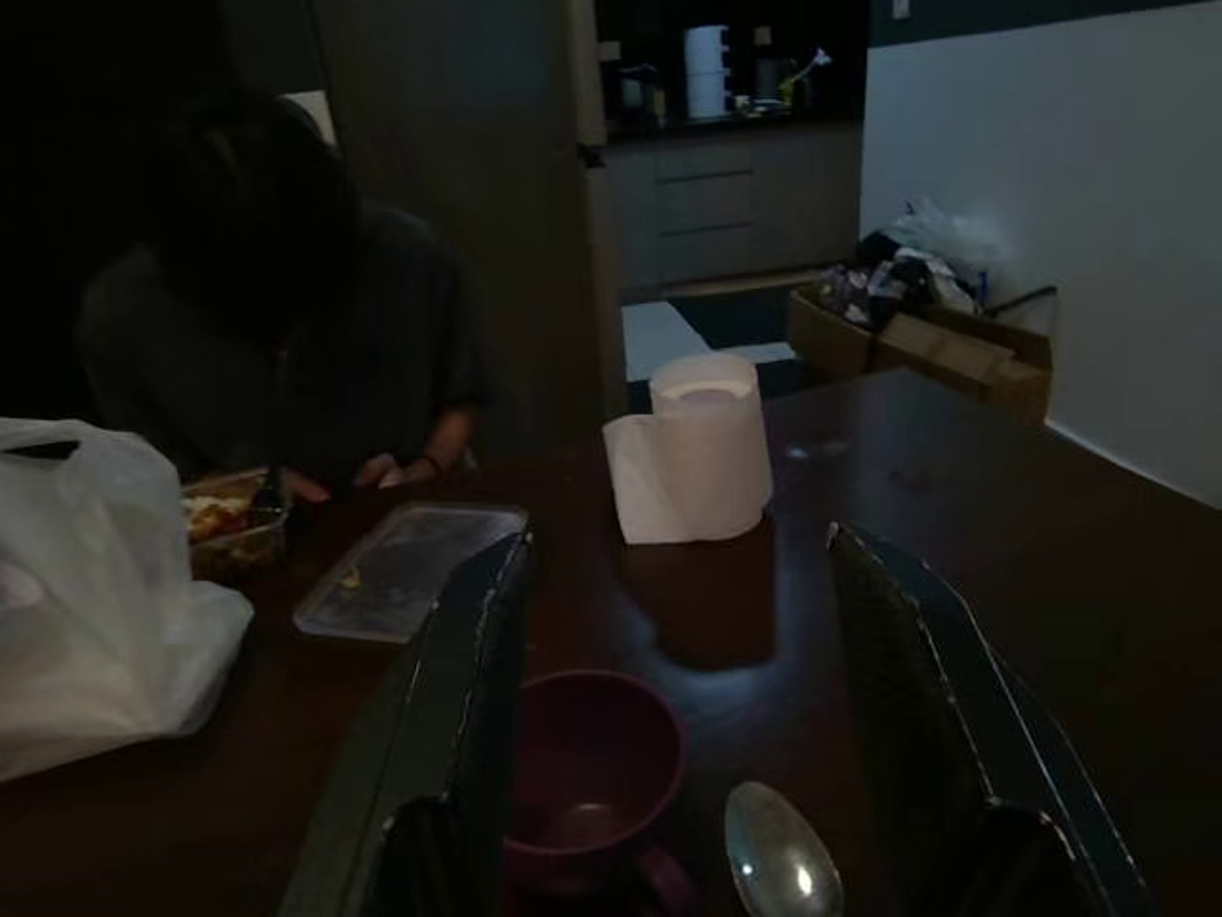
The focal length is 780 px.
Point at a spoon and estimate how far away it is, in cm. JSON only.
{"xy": [783, 868], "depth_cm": 30.3}
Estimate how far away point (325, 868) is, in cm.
6.1
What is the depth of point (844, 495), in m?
0.60
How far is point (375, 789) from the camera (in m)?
0.07
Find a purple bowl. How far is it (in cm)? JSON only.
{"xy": [600, 740], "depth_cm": 34.8}
